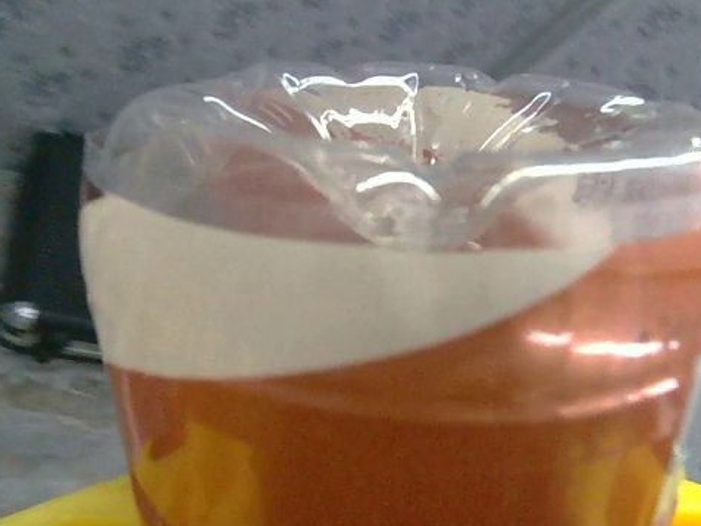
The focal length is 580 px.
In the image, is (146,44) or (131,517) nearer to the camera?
(131,517)

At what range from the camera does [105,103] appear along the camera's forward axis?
0.554 meters

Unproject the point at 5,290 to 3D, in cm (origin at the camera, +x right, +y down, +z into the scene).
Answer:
(-26.8, 2.1, 45.5)

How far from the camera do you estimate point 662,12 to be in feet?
2.105

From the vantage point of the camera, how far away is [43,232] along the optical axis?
476 mm

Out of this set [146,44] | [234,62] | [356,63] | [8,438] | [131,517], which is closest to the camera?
[131,517]

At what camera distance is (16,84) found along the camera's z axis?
0.495m

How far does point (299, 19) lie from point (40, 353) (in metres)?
0.374

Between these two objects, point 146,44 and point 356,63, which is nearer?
point 146,44

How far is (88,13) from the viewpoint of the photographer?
1.516 ft

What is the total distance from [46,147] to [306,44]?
10.41 inches

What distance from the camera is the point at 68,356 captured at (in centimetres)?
48.3

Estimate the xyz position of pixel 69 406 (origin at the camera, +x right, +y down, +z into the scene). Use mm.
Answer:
(-233, 119, 483)

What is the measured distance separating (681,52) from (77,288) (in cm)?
66.4

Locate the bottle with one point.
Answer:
[412,359]

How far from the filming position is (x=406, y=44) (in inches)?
25.72

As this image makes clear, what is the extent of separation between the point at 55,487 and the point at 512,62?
26.96 inches

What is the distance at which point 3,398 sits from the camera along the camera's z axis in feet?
1.489
